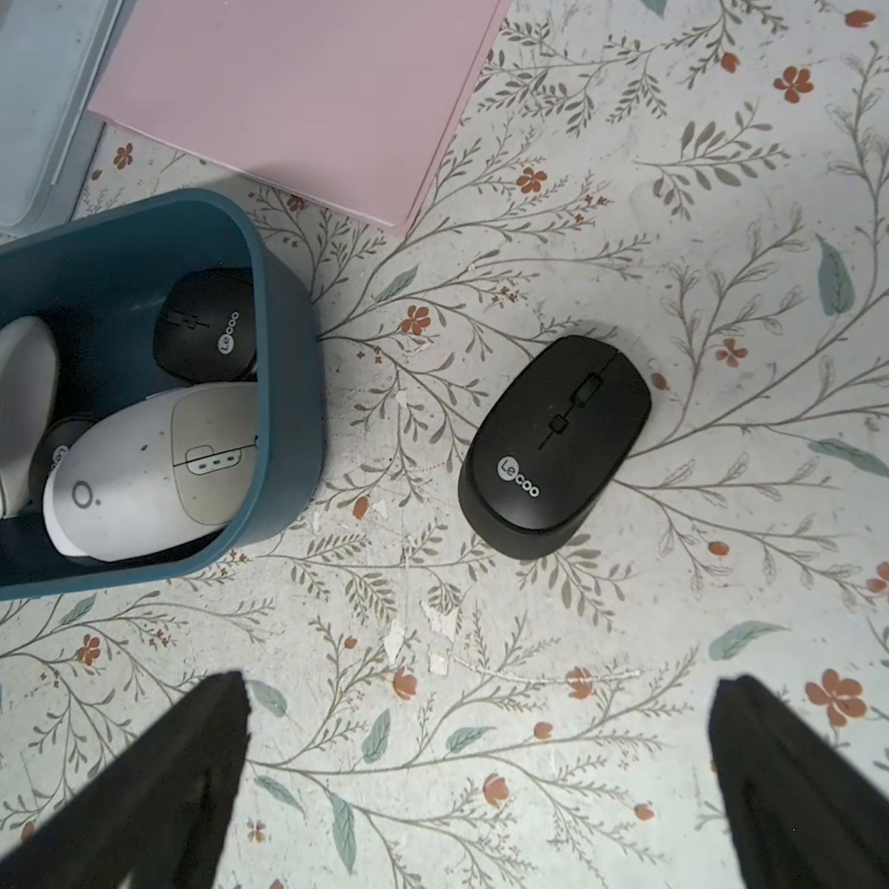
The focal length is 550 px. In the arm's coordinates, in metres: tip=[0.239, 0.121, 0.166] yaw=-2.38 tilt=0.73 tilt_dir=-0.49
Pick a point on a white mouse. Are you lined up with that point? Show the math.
White mouse: at (154, 478)
Where the gripper would land, going straight down: (581, 596)
Offset right in the image: about -0.172 m
Offset up in the image: about 0.045 m
Image right, in the arm's axes = (cos(yaw), sin(yaw)) = (cos(-2.38), sin(-2.38)) = (-0.724, -0.690)
Image up, in the arm's axes = (-sin(yaw), cos(yaw)) = (0.690, -0.724)
Move = offset right * image right + offset up * image up = -0.172 * (-0.724, -0.690) + 0.045 * (0.690, -0.724) = (0.156, 0.086) m
New position = tip + move = (0.239, 0.121) + (0.156, 0.086) = (0.395, 0.207) m
Length of the move = sqrt(0.156^2 + 0.086^2) = 0.178 m
Lined up (within 0.02 m)? 0.178 >= 0.02, so no
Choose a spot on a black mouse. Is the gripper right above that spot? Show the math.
Black mouse: at (559, 431)
Where the gripper would land, going straight down: (581, 596)
Offset right in the image: about -0.004 m
Offset up in the image: about 0.065 m
Image right, in the arm's axes = (cos(yaw), sin(yaw)) = (cos(-2.38), sin(-2.38)) = (-0.724, -0.690)
Image up, in the arm's axes = (-sin(yaw), cos(yaw)) = (0.690, -0.724)
Move = offset right * image right + offset up * image up = -0.004 * (-0.724, -0.690) + 0.065 * (0.690, -0.724) = (0.048, -0.044) m
New position = tip + move = (0.239, 0.121) + (0.048, -0.044) = (0.287, 0.077) m
Length of the move = sqrt(0.048^2 + (-0.044)^2) = 0.065 m
Lined up (within 0.02 m)? 0.065 >= 0.02, so no
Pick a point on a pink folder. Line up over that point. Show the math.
Pink folder: at (300, 53)
Where the gripper would land, going straight down: (581, 596)
Offset right in the image: about -0.157 m
Offset up in the image: about 0.286 m
Image right, in the arm's axes = (cos(yaw), sin(yaw)) = (cos(-2.38), sin(-2.38)) = (-0.724, -0.690)
Image up, in the arm's axes = (-sin(yaw), cos(yaw)) = (0.690, -0.724)
Move = offset right * image right + offset up * image up = -0.157 * (-0.724, -0.690) + 0.286 * (0.690, -0.724) = (0.311, -0.099) m
New position = tip + move = (0.239, 0.121) + (0.311, -0.099) = (0.550, 0.022) m
Length of the move = sqrt(0.311^2 + (-0.099)^2) = 0.326 m
Lined up to begin with (within 0.02 m)? 0.326 >= 0.02, so no
